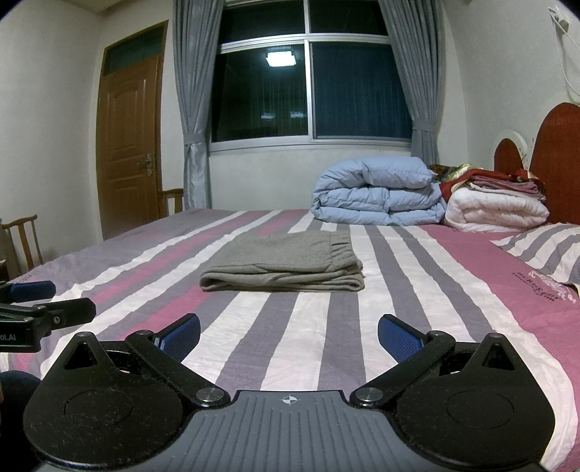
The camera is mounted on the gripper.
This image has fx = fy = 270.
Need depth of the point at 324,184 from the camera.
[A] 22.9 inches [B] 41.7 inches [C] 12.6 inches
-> B
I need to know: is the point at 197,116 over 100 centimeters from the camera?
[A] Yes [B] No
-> A
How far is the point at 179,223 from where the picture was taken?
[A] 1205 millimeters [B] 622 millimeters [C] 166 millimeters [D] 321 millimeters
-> A
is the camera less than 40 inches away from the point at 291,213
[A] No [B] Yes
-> A
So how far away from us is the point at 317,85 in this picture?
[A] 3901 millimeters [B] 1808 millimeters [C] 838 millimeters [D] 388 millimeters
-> B
